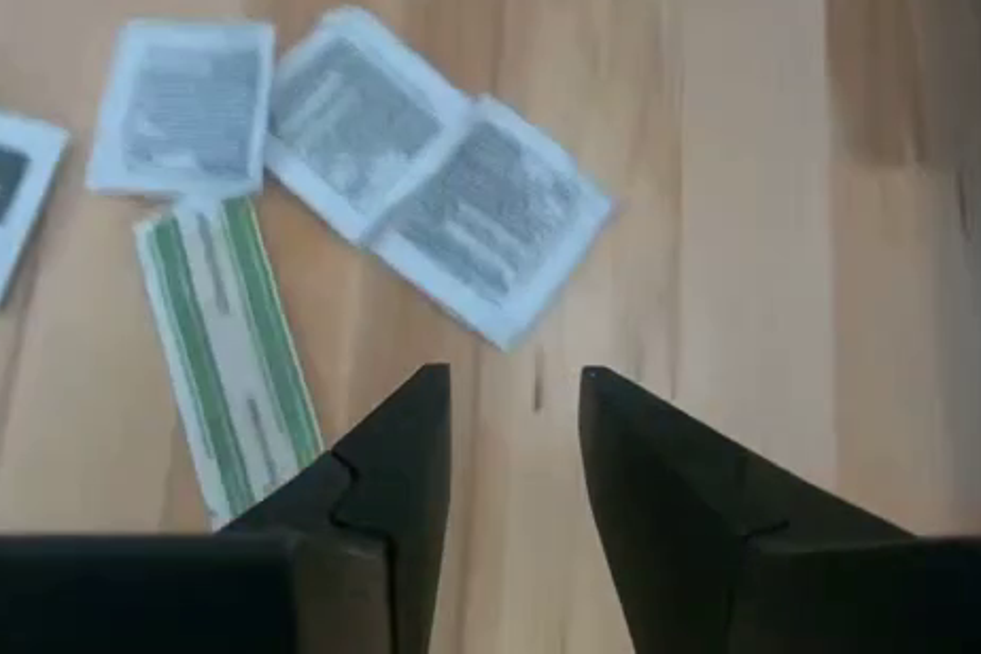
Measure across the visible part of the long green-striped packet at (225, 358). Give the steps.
Real size ≈ 3.3 cm
Opposite edges: (171, 374), (291, 340)
Size in the image = √((291 - 171)² + (374 - 340)²) = 125 px
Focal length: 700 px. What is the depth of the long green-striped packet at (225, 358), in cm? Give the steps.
Depth = focal length × real size / size in the image = 700 × 3.3 / 125 = 18.5 cm
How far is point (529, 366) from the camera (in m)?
0.185
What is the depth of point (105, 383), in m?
0.180
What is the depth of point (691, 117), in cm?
20.1
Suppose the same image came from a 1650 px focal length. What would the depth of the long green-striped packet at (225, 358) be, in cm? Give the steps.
Depth = focal length × real size / size in the image = 1650 × 3.3 / 125 = 43.6 cm
